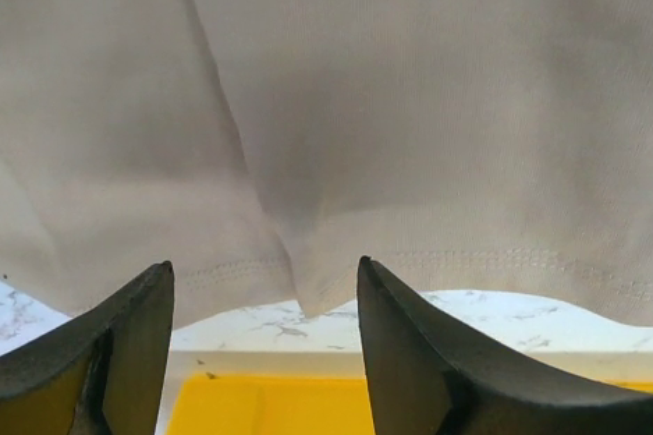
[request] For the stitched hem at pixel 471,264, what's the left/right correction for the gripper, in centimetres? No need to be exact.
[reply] right by 7 cm
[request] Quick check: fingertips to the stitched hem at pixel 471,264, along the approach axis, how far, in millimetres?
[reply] 18 mm
